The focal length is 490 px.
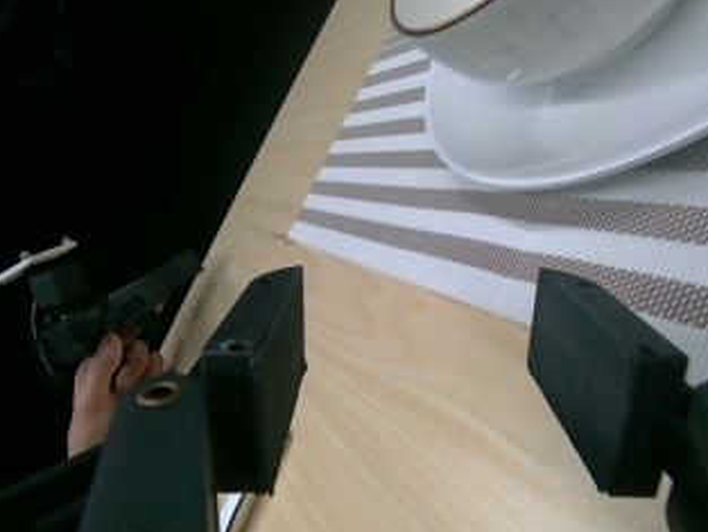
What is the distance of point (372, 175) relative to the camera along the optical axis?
11.90 inches

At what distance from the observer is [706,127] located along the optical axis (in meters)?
0.124

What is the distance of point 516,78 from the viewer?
0.163 metres

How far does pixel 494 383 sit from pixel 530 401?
0.016m

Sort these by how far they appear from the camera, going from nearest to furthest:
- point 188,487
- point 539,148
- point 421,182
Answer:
point 188,487 < point 539,148 < point 421,182

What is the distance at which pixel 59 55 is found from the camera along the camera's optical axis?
90.3 centimetres

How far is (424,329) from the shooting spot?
0.683 ft

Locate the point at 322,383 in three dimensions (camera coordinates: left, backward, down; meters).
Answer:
(0.016, -0.253, 0.060)

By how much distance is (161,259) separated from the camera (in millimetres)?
1061

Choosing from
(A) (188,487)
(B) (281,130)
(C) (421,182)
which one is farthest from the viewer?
(B) (281,130)

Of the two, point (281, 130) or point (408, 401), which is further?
point (281, 130)

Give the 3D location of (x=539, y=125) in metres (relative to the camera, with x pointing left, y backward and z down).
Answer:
(-0.074, -0.192, -0.056)

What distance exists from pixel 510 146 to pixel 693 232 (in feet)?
0.262

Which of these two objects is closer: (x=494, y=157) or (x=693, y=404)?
(x=693, y=404)

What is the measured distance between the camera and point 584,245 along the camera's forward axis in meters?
0.160

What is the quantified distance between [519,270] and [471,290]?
22mm

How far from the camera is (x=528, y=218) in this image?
18.6 cm

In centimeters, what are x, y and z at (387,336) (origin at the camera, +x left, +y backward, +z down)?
(-1.6, -22.6, 3.2)

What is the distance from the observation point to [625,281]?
0.471ft

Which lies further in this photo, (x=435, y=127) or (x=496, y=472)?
(x=435, y=127)

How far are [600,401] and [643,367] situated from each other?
12 millimetres

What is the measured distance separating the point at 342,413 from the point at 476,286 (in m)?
0.089

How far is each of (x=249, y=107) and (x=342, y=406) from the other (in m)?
0.960
